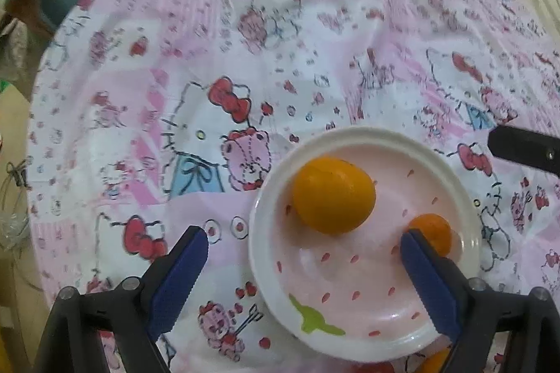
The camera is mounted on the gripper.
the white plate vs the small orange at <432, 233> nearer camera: The white plate
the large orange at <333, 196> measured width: 6.3 centimeters
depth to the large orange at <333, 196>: 17.5 centimeters
